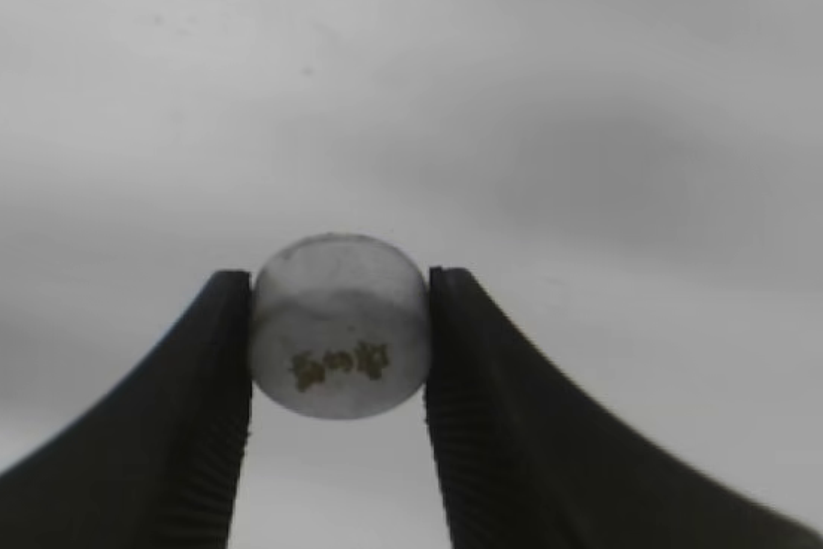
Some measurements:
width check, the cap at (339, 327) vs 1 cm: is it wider Yes
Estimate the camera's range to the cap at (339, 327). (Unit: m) 0.107
